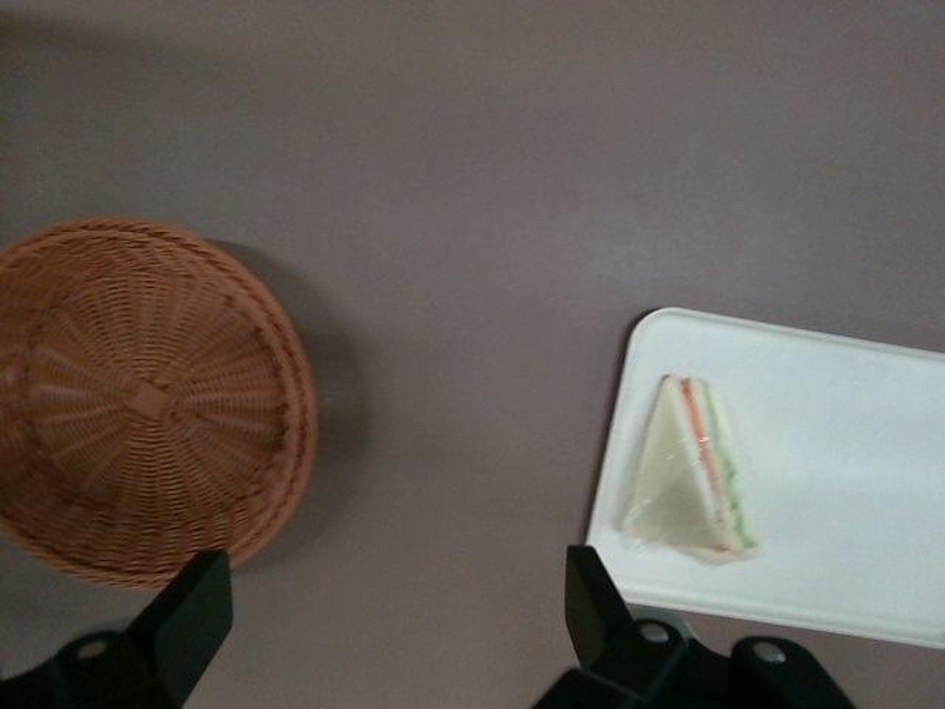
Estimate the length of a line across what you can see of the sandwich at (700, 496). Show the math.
Actual size ≈ 13.2 cm
Edges: (685, 551), (724, 411)
Size in the image = √((724 - 685)² + (551 - 411)²) = 145 px
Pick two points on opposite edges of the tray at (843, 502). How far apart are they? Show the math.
Actual size ≈ 26.7 cm
Edges: (761, 621), (803, 332)
Size in the image = √((803 - 761)² + (621 - 332)²) = 292 px
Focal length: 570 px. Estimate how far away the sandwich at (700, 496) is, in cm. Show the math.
Distance from the camera = focal length · actual size / size in the image = 570 · 13.2 / 145 = 51.9 cm
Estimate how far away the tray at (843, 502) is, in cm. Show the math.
Distance from the camera = focal length · actual size / size in the image = 570 · 26.7 / 292 = 52.1 cm
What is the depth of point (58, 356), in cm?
47.0
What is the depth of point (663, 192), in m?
0.473
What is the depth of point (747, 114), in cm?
46.4
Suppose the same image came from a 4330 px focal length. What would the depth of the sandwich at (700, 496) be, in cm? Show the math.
Distance from the camera = focal length · actual size / size in the image = 4330 · 13.2 / 145 = 394.2 cm
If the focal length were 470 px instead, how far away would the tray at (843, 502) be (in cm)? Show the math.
Distance from the camera = focal length · actual size / size in the image = 470 · 26.7 / 292 = 43.0 cm
